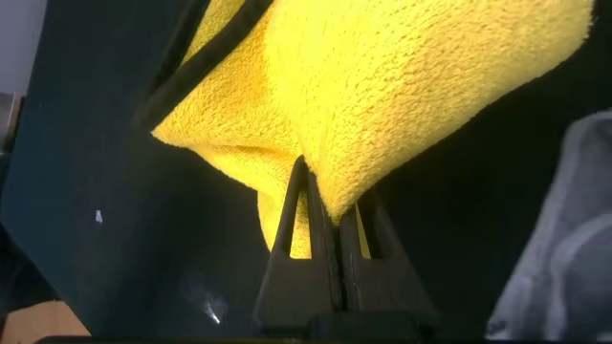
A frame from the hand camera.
Q: does the surface at column 52, row 267 sit further than 60 cm away from the lens
Options: No | Yes
A: No
Q: Does the surface at column 229, row 308 lie farther from the camera than the surface at column 120, row 37?
Options: No | Yes
A: No
Q: What distance separates the surface at column 116, row 184 from the camera?
Options: 35.5 cm | 58.3 cm
A: 35.5 cm
Q: Can you tell how far the surface at column 547, row 202 is from the camera?
Options: 31.9 cm | 16.7 cm | 8.7 cm | 4.6 cm
A: 16.7 cm
Q: What's the camera depth reading for the surface at column 115, row 250?
Options: 19.2 cm | 35.2 cm
A: 35.2 cm
Q: For the log: distance between the surface at column 52, row 267 and the surface at column 120, row 37?
Options: 5.7 cm | 10.1 cm | 17.8 cm | 31.7 cm
A: 31.7 cm
Q: Camera distance of the surface at column 484, row 290?
Options: 68.4 cm | 35.5 cm | 9.6 cm | 18.5 cm
A: 18.5 cm
